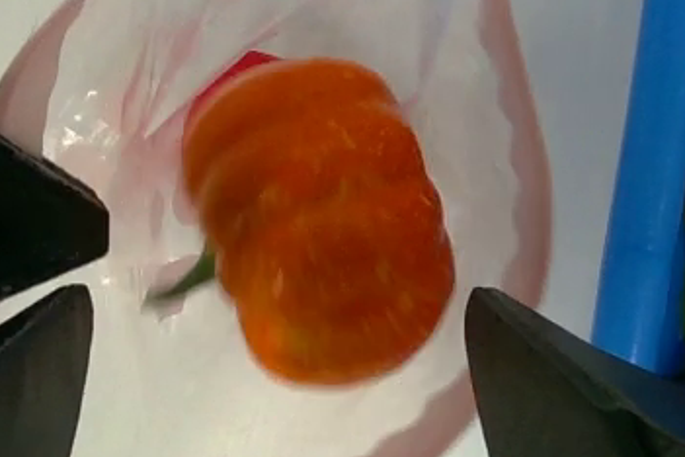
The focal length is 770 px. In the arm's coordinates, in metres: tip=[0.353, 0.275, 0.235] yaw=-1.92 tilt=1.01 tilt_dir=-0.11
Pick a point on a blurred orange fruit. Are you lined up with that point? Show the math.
Blurred orange fruit: at (321, 217)
Spot straight below the gripper: (450, 287)
Error right in the image ≈ 0.004 m
Error up in the image ≈ 0.018 m
Image right, in the arm's axes = (cos(yaw), sin(yaw)) = (cos(-1.92), sin(-1.92)) = (-0.342, -0.940)
Image up, in the arm's axes = (-sin(yaw), cos(yaw)) = (0.940, -0.342)
Move = error right × image right + error up × image up = 0.004 × (-0.342, -0.940) + 0.018 × (0.940, -0.342) = (0.016, -0.010) m
Goal = tip + move = (0.353, 0.275) + (0.016, -0.010) = (0.369, 0.265) m
Length of the move = √(0.016² + (-0.010)²) = 0.019 m
Lined up (within 0.02 m)? 0.019 < 0.02, so yes
